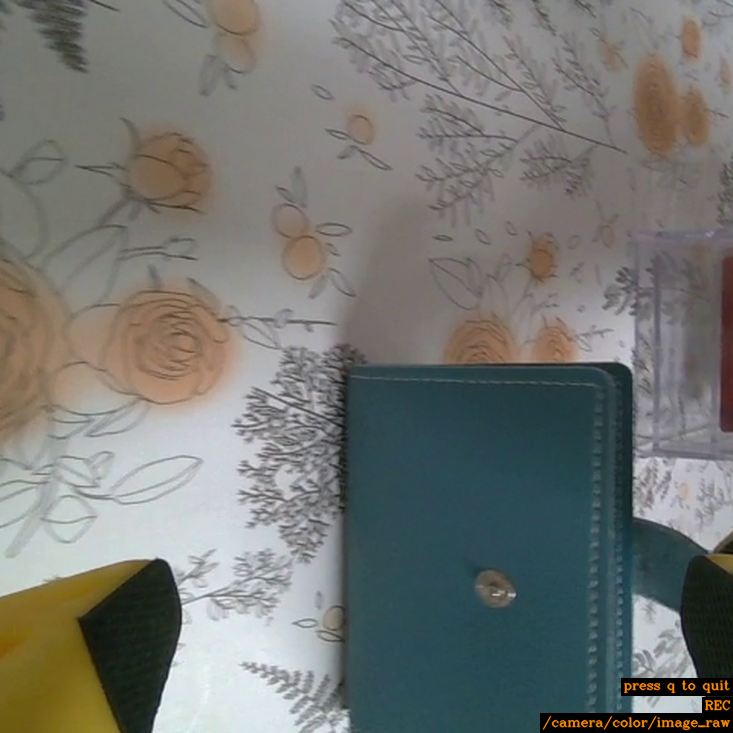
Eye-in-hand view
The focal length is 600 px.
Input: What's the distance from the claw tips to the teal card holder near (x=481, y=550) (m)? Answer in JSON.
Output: {"value_m": 0.053}
